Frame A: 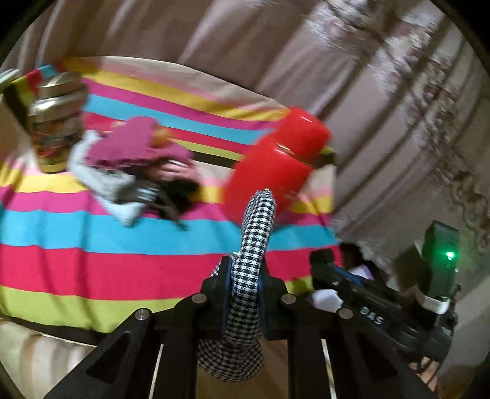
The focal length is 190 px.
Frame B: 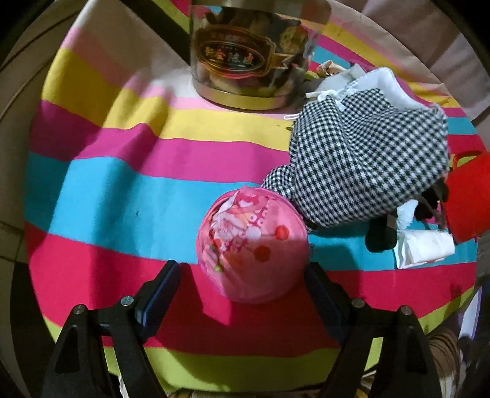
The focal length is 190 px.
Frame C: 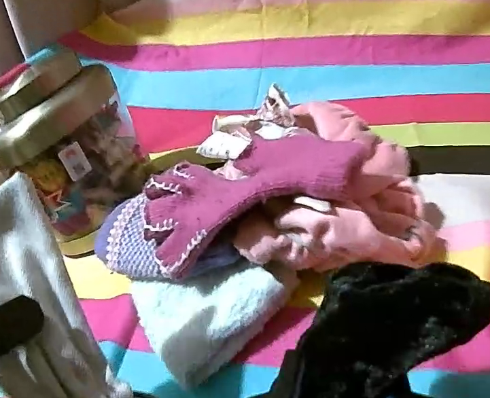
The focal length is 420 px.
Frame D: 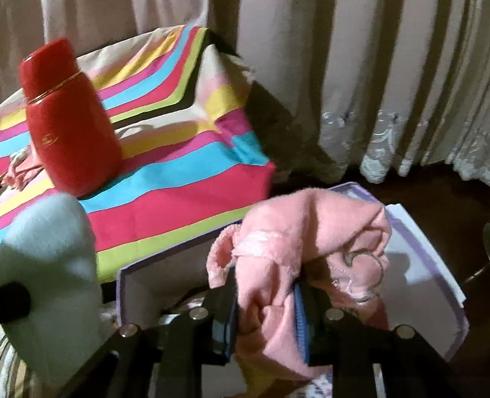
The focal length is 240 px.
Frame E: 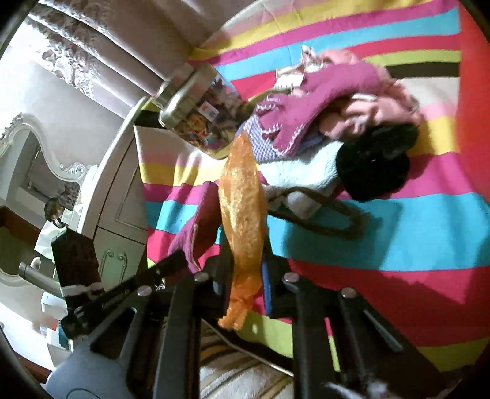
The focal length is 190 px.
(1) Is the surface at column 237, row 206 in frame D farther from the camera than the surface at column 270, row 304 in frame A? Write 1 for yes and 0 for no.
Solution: 1
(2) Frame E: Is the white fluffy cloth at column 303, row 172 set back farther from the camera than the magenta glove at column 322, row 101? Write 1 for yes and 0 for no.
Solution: 1
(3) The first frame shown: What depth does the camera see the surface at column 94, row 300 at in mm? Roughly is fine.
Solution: Roughly 163mm.
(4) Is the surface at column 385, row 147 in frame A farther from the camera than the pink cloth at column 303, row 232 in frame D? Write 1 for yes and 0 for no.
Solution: 1
